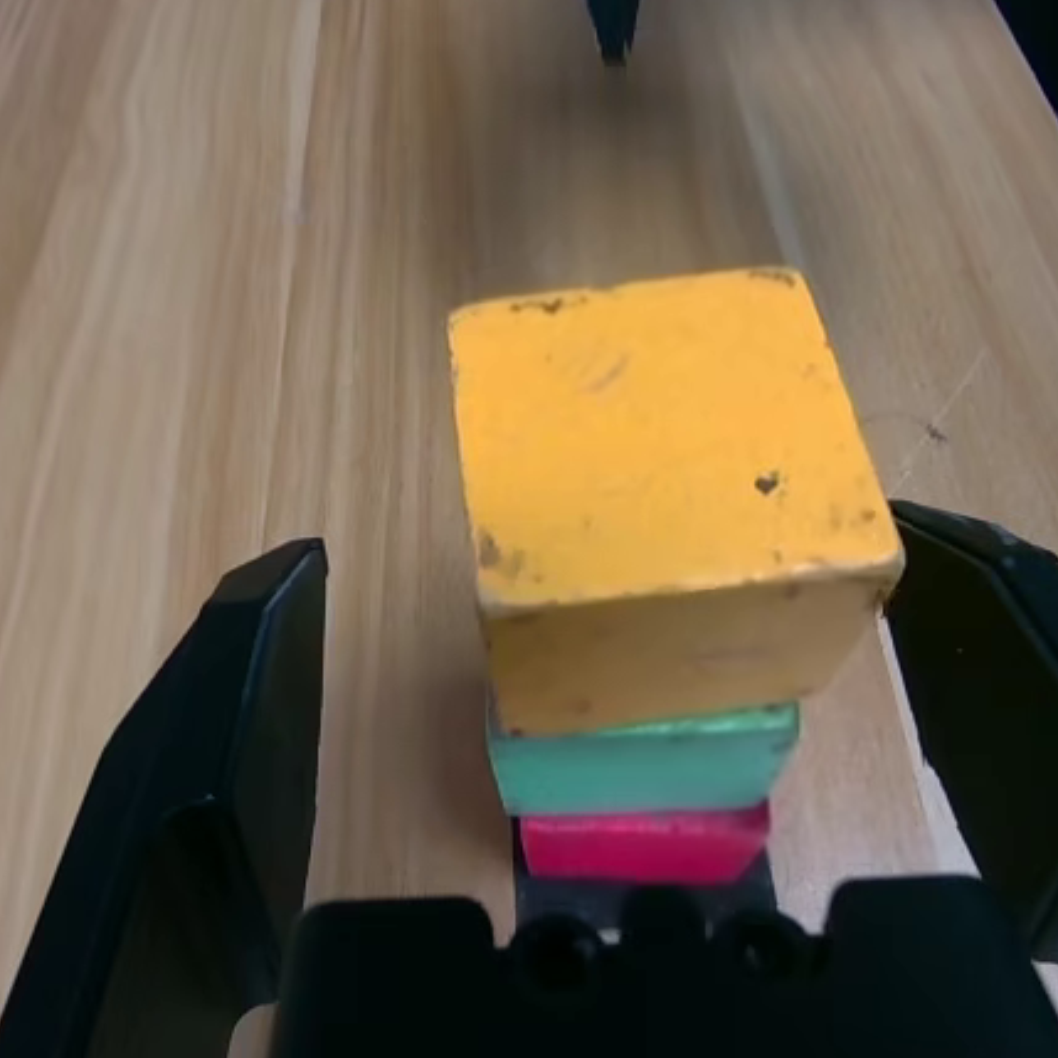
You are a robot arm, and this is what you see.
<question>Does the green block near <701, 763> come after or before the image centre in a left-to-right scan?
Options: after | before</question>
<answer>after</answer>
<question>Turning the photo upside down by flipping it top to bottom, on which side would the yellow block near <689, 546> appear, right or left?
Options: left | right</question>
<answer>right</answer>
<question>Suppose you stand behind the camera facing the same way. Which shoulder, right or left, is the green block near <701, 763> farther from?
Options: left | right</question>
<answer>left</answer>
